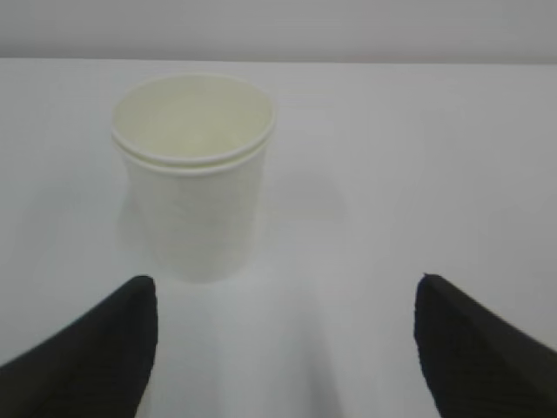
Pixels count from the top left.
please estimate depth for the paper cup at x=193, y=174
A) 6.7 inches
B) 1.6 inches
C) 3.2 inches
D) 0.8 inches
A)

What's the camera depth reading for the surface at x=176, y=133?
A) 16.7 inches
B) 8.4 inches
B)

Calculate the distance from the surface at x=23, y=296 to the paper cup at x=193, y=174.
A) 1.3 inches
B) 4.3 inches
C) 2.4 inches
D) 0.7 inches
B)

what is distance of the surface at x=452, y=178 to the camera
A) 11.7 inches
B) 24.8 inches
A)

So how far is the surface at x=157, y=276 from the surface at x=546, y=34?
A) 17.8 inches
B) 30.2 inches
A)

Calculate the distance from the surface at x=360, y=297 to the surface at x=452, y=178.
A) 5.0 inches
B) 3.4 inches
A)

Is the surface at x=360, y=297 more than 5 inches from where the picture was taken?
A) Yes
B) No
A)

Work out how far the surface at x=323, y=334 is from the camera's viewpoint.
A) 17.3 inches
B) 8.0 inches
B)

